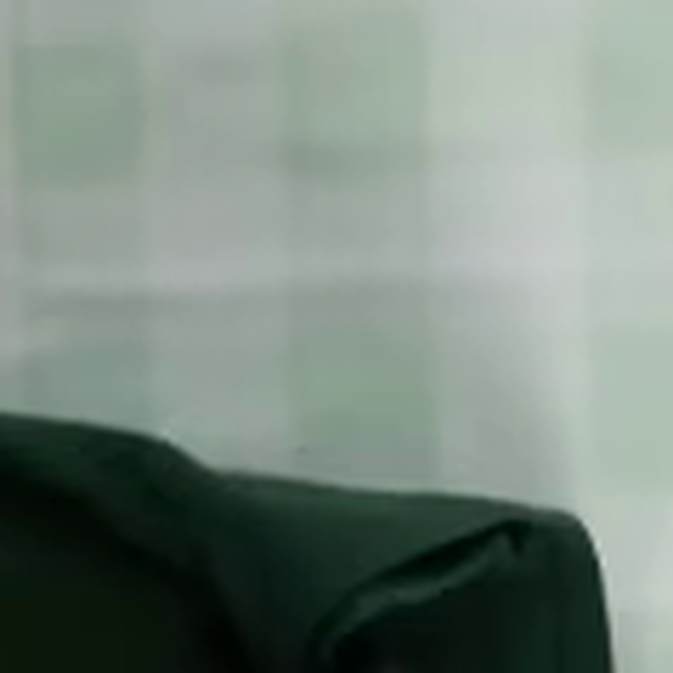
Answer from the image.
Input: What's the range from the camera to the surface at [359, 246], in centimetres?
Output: 36.4
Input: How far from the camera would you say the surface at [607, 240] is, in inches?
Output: 13.8
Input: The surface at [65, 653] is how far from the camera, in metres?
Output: 0.354
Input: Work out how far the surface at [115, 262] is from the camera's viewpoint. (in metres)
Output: 0.380
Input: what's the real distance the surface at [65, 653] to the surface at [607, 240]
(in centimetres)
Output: 18.6
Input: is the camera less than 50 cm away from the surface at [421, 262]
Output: yes
